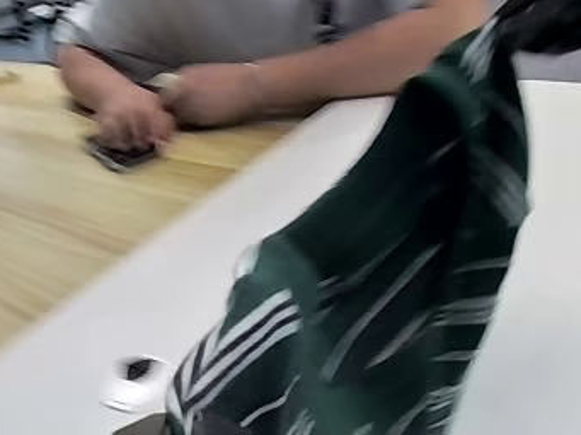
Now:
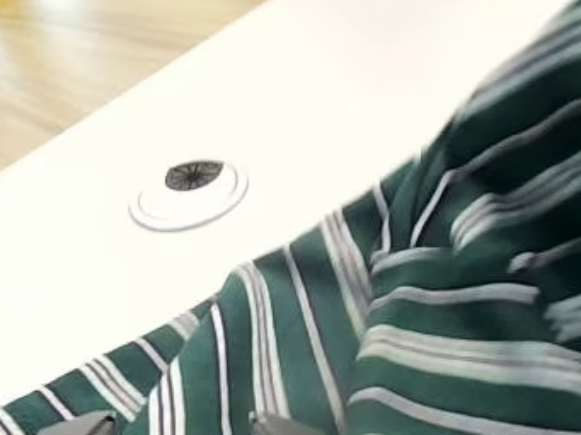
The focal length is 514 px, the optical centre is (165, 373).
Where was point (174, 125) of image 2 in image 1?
[117, 320]
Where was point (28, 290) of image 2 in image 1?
out of view
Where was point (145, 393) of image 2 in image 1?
out of view
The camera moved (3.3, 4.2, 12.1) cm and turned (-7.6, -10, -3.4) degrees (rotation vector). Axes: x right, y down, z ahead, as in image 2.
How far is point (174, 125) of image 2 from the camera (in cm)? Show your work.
In image 1: (117, 320)
Lens distortion: small
With the camera's turn undone = (117, 320) rotated by (7.6, 10, 3.4) degrees = (212, 249)
Parallax in y = 249 − 125 = 124 px
Pixels from centre = 249 − 373 = -124 px
Depth = (focal length × move down − pixels from centre × move ahead) / parallax = (514 × 4.2 − (-124) × 12.1) / 124 = (2158.8 − (-1500.4)) / 124 = 3659.2 / 124 = 29.5 cm
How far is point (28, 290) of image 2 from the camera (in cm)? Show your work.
In image 1: out of view, so can't triangulate
Depth ≈ 23.6 cm
